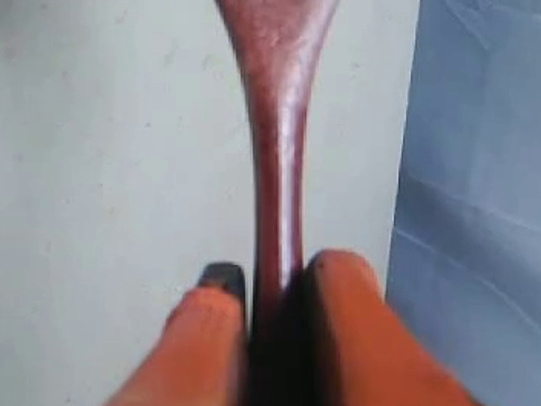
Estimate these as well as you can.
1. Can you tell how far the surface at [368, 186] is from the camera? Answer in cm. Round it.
Roughly 57 centimetres
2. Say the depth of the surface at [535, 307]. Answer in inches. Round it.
Roughly 30 inches
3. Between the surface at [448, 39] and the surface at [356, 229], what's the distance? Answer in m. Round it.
Roughly 0.19 metres
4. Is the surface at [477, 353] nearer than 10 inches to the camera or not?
No
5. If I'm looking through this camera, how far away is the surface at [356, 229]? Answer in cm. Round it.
Roughly 60 centimetres
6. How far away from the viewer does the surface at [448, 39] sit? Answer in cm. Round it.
Roughly 64 centimetres
